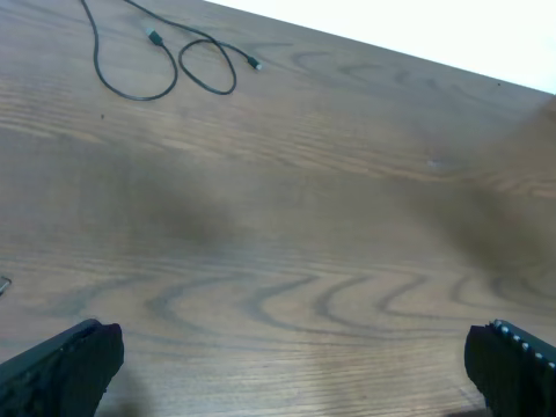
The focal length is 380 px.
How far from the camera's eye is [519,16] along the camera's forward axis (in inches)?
30.81

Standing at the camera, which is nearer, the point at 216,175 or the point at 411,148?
the point at 216,175

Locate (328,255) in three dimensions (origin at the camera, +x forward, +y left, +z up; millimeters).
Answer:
(546, -74, -68)

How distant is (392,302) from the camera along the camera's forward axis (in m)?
0.543

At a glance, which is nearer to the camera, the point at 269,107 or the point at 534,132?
the point at 269,107

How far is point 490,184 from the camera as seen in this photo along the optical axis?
739 mm

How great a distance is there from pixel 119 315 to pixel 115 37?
0.430 m

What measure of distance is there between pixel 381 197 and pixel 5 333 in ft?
1.734

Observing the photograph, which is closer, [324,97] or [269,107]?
[269,107]

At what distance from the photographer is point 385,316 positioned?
53.0 centimetres

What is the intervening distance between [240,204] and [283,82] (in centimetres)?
26.6

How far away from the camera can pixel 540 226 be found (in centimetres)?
73.1

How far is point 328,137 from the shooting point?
0.651 metres

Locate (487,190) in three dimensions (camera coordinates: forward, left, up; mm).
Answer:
(725, -416, 36)

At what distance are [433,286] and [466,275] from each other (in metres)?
0.078

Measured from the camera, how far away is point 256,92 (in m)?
0.642

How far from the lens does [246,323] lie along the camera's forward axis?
466 millimetres
